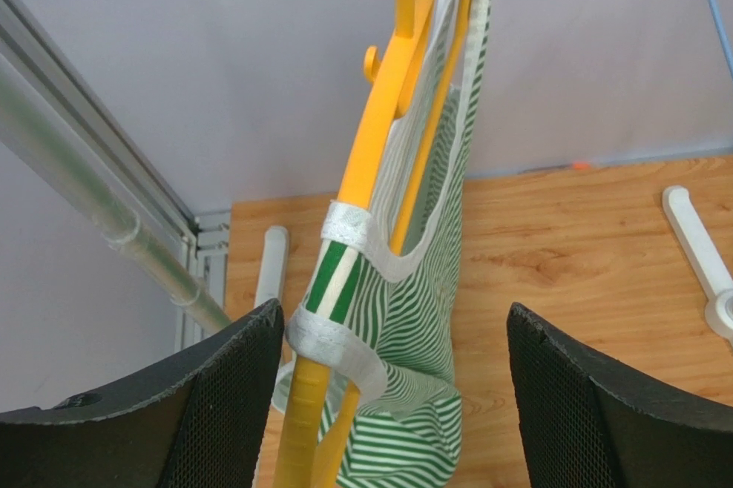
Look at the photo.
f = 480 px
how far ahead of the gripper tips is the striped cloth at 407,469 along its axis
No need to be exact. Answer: Around 7 cm
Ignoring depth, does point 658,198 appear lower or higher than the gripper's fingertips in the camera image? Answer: Higher
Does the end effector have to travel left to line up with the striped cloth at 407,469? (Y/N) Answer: N
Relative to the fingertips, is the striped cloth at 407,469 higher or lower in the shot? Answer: Lower
